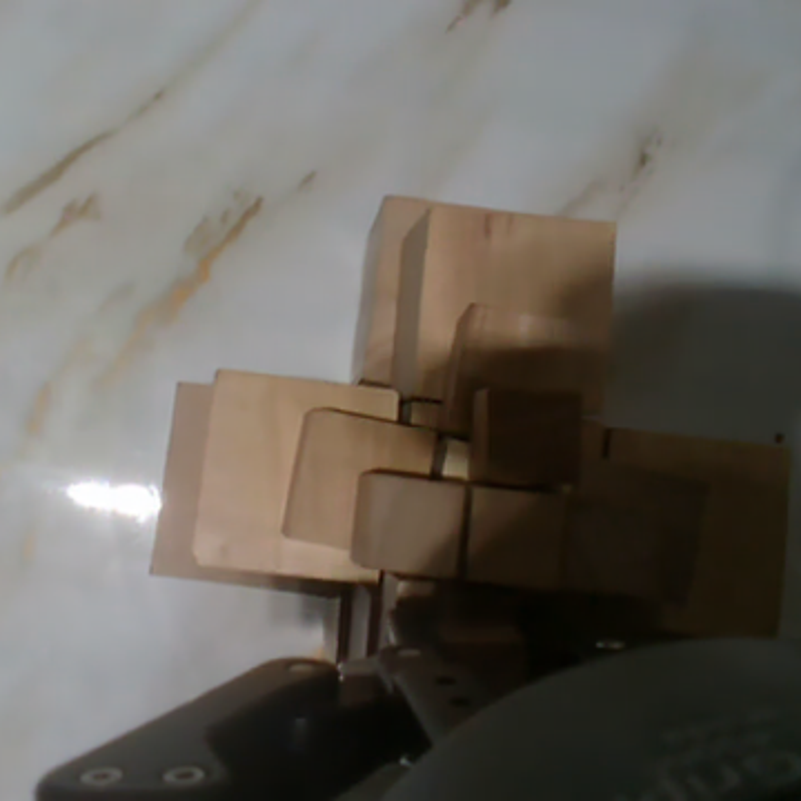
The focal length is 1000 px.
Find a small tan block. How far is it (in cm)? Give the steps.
Position in the image: (354, 443)
Opposite edges: (344, 549), (372, 418)
Size in the image = √((372 − 344)² + (549 − 418)²) = 134 px
Real size ≈ 3.0 cm
Distance from the camera = focal length × real size ÷ size in the image = 1000 × 3.0 ÷ 134 = 22.4 cm
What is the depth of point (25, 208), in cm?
36.4
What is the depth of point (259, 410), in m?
0.252
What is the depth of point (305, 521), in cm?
22.3
